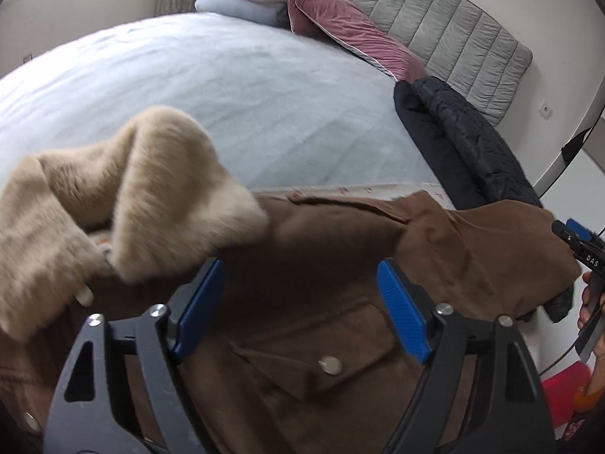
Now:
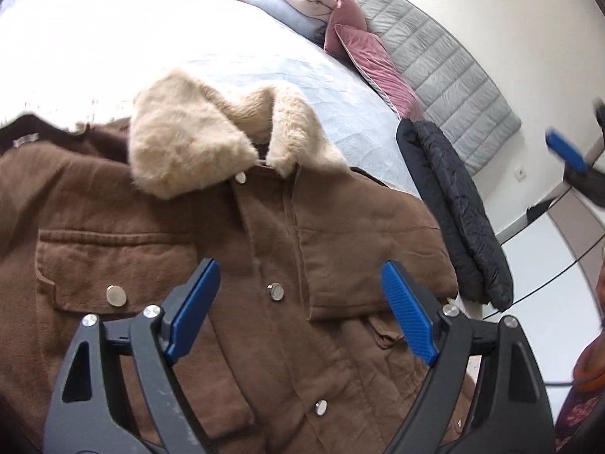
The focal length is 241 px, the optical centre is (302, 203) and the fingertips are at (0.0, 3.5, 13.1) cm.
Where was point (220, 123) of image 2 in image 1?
[47, 231]
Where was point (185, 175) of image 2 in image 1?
[20, 322]
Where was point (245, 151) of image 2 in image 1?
[65, 269]
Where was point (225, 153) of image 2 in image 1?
[43, 283]
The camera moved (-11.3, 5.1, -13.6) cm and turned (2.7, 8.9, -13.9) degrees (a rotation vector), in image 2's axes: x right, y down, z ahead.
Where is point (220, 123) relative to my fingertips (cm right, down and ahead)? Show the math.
Same point in image 1: (47, 231)
Lens distortion: too large to triangulate
Depth ≈ 19.0 cm
Right of the camera ≈ -7.1 cm
Down from the camera ≈ -6.9 cm
Offset = (right, down, depth) - fingertips = (-7.1, -6.9, 19.0) - (0.0, 3.5, 13.1) = (-7.1, -10.4, 5.9) cm
Between the fingers? no
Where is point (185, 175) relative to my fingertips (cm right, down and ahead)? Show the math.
Same point in image 1: (20, 322)
Lens distortion: too large to triangulate
Depth ≈ 15.6 cm
Right of the camera ≈ -8.3 cm
Down from the camera ≈ -2.0 cm
Offset = (right, down, depth) - fingertips = (-8.3, -2.0, 15.6) - (0.0, 3.5, 13.1) = (-8.3, -5.5, 2.5) cm
Between the fingers? no
